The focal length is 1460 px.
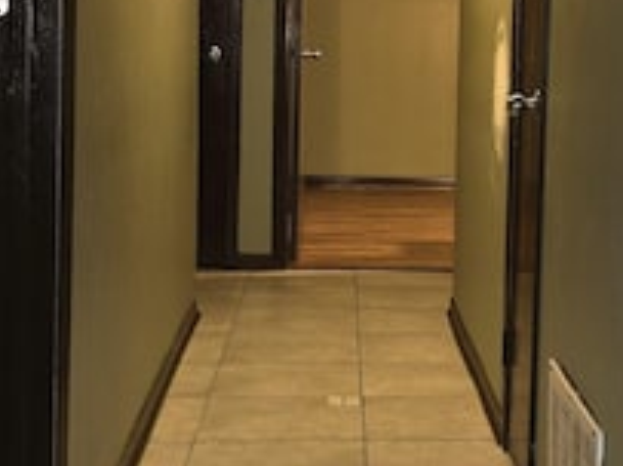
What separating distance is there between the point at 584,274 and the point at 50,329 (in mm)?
948

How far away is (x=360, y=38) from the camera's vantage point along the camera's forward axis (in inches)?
348

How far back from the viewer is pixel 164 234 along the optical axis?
434cm

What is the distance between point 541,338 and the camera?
3131 millimetres

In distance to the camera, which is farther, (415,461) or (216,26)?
(216,26)

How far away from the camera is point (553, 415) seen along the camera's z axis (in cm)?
290

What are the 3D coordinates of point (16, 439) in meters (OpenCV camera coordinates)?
(-0.51, 0.36, 2.63)

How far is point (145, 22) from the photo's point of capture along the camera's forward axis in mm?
3819

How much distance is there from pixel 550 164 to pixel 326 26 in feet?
19.3

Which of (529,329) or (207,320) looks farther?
(207,320)

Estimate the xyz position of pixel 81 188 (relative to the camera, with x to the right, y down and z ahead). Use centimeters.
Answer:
(-44, -9, 285)

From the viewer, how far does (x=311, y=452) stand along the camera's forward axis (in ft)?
12.4

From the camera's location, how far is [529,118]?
11.2 feet

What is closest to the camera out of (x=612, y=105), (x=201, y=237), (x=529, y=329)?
(x=612, y=105)

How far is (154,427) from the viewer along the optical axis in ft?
13.1

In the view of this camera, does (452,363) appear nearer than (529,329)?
No

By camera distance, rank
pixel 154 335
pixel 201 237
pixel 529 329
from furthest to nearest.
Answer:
pixel 201 237 > pixel 154 335 > pixel 529 329

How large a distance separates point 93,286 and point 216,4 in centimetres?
325

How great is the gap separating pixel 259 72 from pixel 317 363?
1844mm

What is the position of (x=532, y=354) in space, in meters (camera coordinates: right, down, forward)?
(0.50, 0.27, 3.27)

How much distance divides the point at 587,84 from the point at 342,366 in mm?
2204

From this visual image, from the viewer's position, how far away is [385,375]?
454 centimetres

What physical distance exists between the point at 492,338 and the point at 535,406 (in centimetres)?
101
